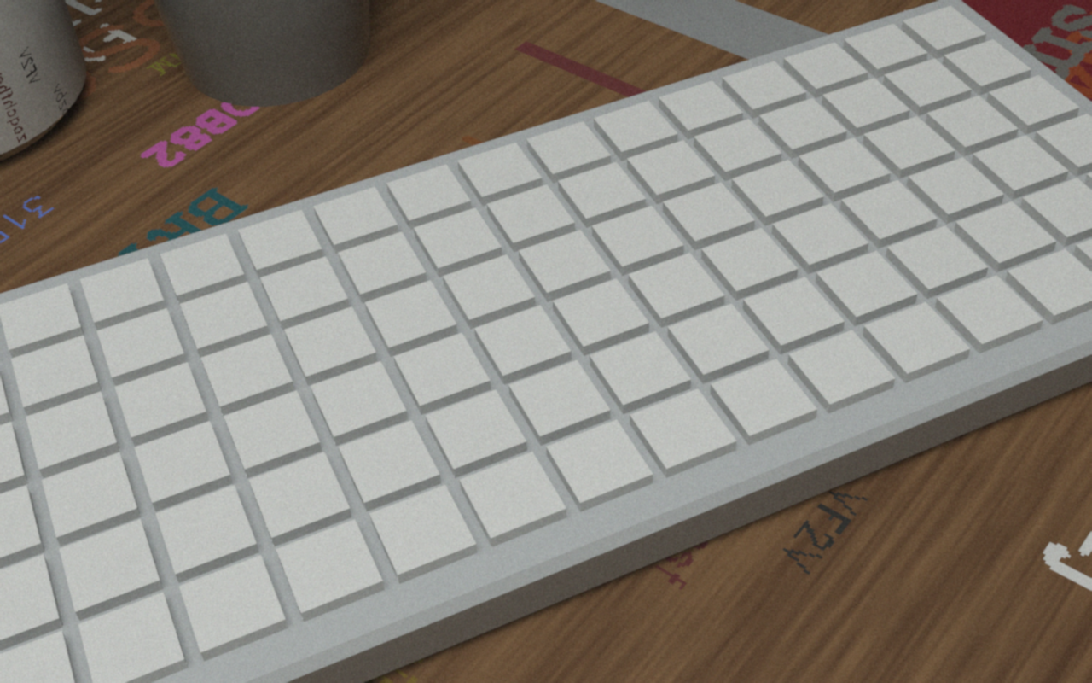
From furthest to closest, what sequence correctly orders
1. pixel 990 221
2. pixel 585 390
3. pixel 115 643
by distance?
pixel 990 221 → pixel 585 390 → pixel 115 643

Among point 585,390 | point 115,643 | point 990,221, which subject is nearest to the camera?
point 115,643

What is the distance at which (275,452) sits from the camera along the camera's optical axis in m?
0.28

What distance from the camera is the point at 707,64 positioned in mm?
400

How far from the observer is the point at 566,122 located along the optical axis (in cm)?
36.0

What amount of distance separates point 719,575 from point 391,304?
95 millimetres

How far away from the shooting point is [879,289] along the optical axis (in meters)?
0.31

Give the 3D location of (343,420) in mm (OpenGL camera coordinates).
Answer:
(-42, -16, -286)

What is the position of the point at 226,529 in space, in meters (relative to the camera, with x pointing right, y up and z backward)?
(-0.062, -0.037, -0.268)

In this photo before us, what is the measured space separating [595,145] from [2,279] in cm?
15.3

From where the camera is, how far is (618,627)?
0.879ft

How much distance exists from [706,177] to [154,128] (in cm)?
16.0

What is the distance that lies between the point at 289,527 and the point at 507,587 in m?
0.04

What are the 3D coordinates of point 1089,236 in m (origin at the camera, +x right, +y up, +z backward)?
(0.126, 0.024, -0.319)

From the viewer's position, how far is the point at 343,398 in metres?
0.29

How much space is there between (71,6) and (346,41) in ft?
0.35

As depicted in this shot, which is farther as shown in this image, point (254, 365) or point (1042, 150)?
point (1042, 150)

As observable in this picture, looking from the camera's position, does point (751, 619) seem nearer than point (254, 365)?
Yes

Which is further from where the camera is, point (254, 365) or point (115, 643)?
point (254, 365)

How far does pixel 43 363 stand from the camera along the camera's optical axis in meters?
0.30

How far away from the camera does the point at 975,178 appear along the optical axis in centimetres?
33.2

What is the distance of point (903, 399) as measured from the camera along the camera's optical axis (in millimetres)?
287

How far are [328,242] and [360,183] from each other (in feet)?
0.07
